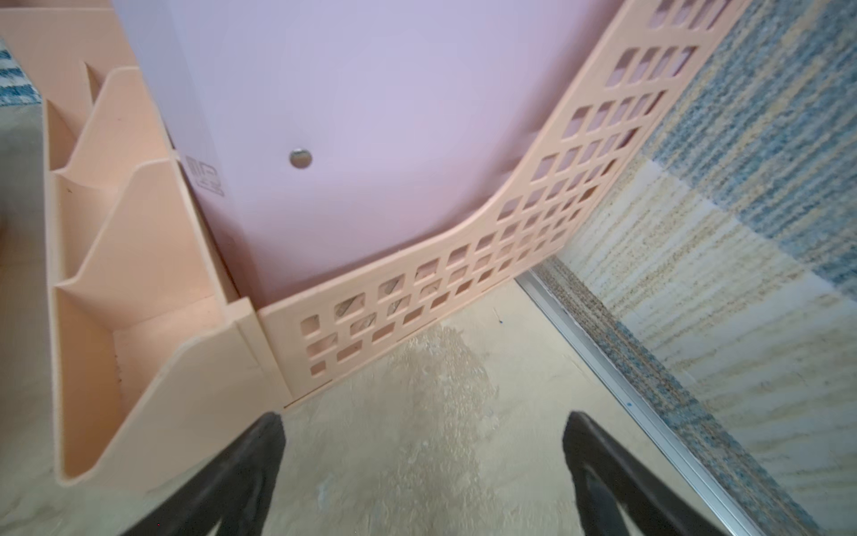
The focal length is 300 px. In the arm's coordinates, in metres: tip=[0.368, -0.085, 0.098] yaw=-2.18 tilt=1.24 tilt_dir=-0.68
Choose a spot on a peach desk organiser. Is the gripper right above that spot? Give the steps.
Peach desk organiser: pixel (174, 363)
Going straight down, the gripper lands at: (393, 490)
Gap right in the image ≈ -0.076 m
Gap up in the image ≈ 0.011 m
Image right, in the arm's axes = (cos(yaw), sin(yaw)) = (cos(-2.18), sin(-2.18)) = (-0.572, -0.820)
Image up, in the arm's axes = (-sin(yaw), cos(yaw)) = (0.820, -0.572)
Move = gap right · image right + gap up · image up = -0.076 · (-0.572, -0.820) + 0.011 · (0.820, -0.572) = (0.052, 0.056) m
Target = tip + move = (0.368, -0.085) + (0.052, 0.056) = (0.420, -0.029) m
Distance to move = √(0.052² + 0.056²) = 0.076 m
Lined up (within 0.02 m)? 0.076 ≥ 0.02, so no
